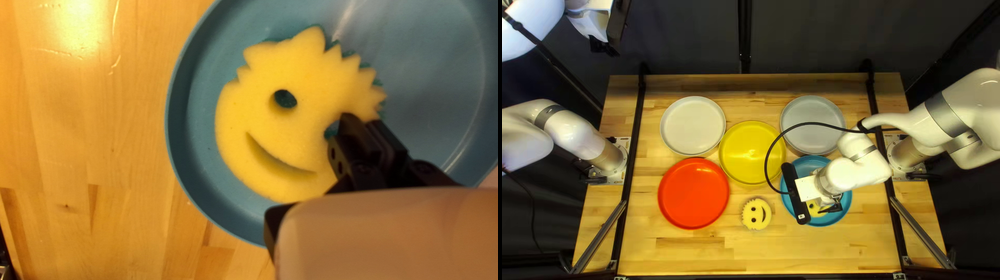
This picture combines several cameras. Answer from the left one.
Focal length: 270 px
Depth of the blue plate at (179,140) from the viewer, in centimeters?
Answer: Its depth is about 19.8cm.
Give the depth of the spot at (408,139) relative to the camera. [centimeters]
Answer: Close to 22.3cm.
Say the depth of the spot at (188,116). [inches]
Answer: Its depth is about 7.8in.
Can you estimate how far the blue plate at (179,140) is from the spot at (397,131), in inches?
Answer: I get 6.7in.
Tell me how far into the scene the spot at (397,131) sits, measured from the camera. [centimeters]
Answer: That's 21.8cm.
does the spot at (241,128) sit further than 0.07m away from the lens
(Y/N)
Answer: Y
